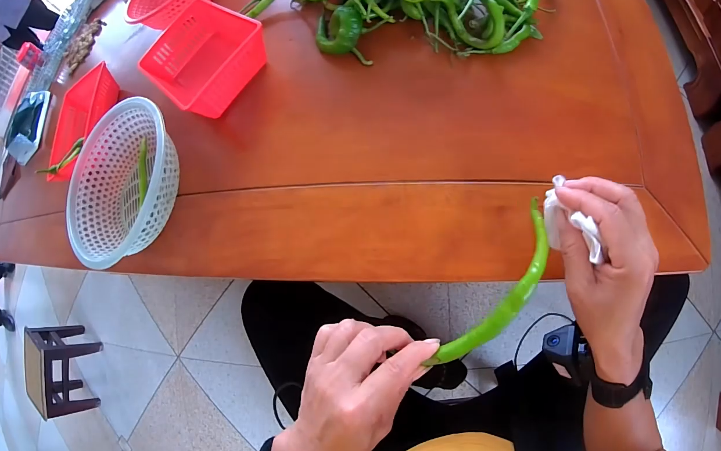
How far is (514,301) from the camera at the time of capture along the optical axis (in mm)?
215

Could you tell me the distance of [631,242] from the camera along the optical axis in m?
0.169

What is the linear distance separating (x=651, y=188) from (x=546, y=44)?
0.615ft

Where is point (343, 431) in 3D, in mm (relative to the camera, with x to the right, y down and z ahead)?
(-16, 128, 199)

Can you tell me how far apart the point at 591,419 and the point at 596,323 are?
16.7 cm

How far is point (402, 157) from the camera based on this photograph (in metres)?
0.313

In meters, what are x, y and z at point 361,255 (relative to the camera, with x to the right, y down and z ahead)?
(0.001, 0.026, 0.307)

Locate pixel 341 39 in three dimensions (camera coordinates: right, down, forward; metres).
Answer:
(-0.025, -0.184, 0.324)

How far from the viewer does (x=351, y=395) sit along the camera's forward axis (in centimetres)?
20.1

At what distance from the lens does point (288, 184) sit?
329 mm

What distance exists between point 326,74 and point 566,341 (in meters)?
0.347

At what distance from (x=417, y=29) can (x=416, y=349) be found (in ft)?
1.030

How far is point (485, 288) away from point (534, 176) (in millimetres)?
555

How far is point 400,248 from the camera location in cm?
30.0

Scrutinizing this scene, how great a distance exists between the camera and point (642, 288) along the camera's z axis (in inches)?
6.54

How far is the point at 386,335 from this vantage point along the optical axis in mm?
225

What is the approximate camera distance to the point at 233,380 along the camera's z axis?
873mm

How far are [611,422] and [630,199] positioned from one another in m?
0.230
